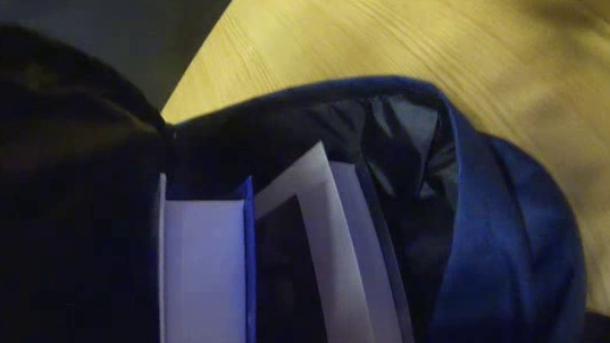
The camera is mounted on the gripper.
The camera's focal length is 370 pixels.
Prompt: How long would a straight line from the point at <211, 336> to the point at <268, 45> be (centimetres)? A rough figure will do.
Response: About 35 cm

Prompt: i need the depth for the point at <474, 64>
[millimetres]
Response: About 215 mm

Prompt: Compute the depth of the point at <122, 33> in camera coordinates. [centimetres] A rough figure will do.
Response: About 41 cm

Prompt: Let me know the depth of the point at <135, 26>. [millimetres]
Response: About 411 mm

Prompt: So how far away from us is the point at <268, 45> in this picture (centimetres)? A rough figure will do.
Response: About 38 cm

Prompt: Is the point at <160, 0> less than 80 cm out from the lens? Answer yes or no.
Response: Yes

